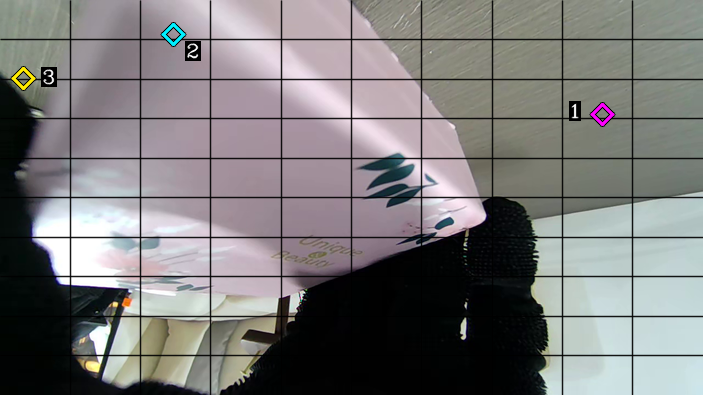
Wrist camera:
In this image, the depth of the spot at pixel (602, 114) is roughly 20.8 cm.
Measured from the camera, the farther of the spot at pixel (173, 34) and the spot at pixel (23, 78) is the spot at pixel (23, 78).
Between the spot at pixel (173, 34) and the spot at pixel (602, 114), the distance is 26.9 cm.
